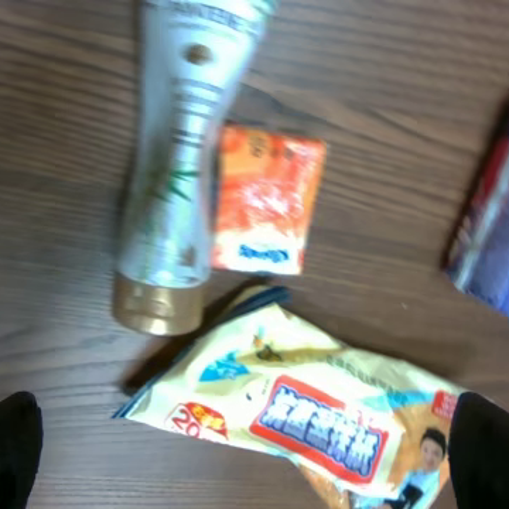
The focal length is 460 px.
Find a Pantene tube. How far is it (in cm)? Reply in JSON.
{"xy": [200, 34], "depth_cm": 18.2}
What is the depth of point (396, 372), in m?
0.303
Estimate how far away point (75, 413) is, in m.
0.301
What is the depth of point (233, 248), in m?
0.242
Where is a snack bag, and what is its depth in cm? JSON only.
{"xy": [272, 163], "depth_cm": 22.5}
